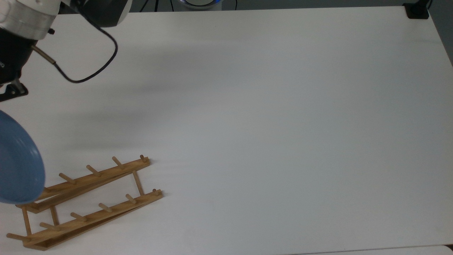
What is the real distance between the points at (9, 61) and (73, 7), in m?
0.145
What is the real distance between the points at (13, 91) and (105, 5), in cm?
20.8
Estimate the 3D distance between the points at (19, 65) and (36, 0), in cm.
11.8
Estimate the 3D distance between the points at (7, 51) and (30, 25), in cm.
5.7
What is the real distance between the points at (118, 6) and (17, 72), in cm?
20.2
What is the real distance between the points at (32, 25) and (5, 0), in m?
0.044
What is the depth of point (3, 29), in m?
0.490
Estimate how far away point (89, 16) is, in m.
0.564
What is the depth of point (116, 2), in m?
0.553
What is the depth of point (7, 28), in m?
0.477
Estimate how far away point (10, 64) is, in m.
0.503
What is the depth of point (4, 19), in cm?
46.0
